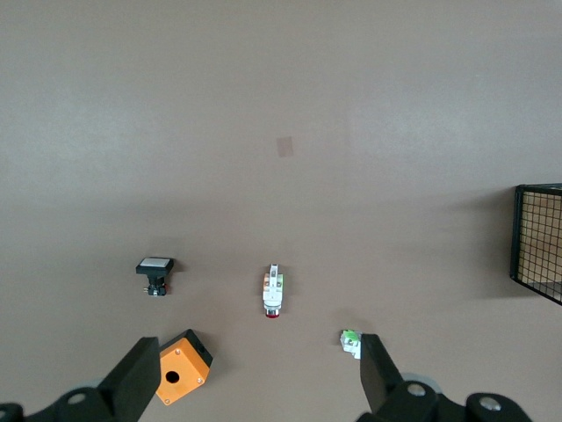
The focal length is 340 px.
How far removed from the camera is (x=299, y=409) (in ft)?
1.984

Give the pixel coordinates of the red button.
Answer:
(273,292)

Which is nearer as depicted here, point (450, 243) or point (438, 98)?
point (438, 98)

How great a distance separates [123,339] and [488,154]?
2.225ft

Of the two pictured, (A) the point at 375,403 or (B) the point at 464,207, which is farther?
(B) the point at 464,207

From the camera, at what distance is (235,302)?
1.881 ft

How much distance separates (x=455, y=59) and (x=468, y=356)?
48.9cm

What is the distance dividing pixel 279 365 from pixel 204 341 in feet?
0.451

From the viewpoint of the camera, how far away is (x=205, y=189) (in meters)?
0.543

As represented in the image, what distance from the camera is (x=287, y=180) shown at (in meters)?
0.539

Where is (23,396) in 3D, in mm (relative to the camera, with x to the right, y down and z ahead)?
(-465, 323, 605)

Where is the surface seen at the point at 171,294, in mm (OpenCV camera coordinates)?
(-189, 135, 572)

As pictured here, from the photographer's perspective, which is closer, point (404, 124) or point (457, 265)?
point (404, 124)

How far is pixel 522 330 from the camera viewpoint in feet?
1.891

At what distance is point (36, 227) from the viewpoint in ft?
1.821

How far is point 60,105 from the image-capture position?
0.523 metres

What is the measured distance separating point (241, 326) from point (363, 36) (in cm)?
50.0

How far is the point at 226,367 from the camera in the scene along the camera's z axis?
1.945 feet
